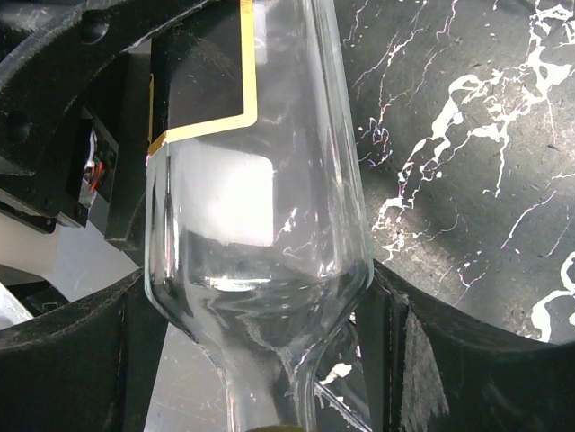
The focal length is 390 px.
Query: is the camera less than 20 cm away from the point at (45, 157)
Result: Yep.
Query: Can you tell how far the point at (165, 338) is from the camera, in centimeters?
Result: 45 cm.
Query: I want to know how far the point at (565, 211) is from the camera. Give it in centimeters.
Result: 27 cm.
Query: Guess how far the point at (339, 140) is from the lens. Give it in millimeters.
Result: 113 mm.
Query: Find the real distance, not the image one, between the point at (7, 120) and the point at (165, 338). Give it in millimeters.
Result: 406 mm.
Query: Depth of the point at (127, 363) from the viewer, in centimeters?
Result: 10 cm.
